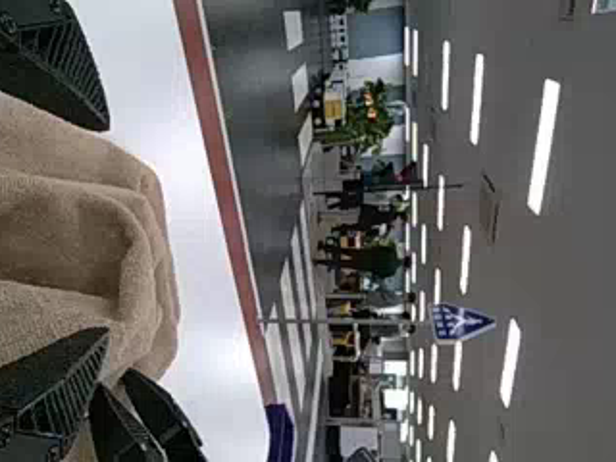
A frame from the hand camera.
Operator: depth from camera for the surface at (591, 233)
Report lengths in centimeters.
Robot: ~335.9 cm
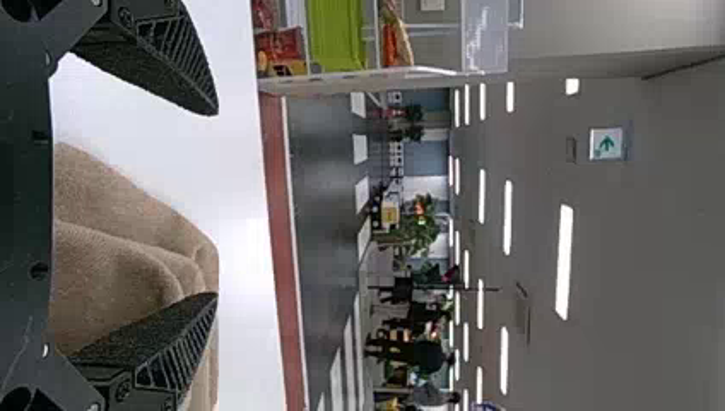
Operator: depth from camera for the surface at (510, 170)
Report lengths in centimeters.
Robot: ~624.7 cm
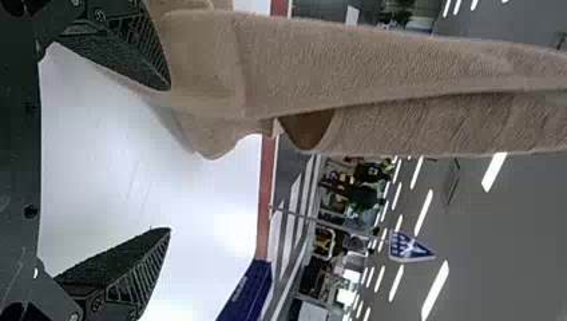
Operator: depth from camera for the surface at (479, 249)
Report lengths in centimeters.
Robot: ~370.2 cm
